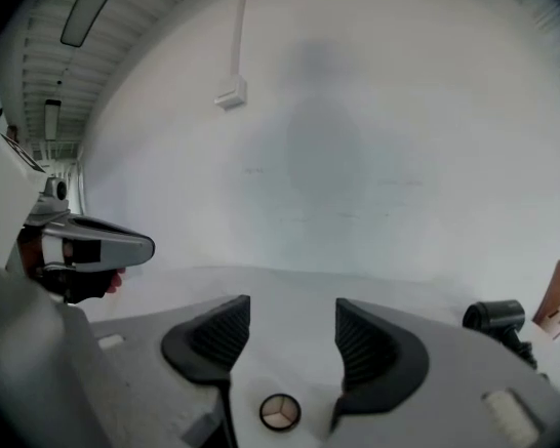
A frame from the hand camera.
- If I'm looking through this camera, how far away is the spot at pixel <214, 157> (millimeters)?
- I'd say 492 millimeters.
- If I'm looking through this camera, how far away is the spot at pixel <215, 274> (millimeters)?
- I'd say 486 millimeters.
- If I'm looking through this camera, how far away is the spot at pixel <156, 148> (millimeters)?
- I'd say 595 millimeters.
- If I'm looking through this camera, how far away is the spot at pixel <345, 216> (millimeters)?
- I'd say 396 millimeters.
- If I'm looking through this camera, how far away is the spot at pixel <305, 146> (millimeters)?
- I'd say 391 millimeters.
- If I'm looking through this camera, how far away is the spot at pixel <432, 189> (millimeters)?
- I'd say 296 millimeters.
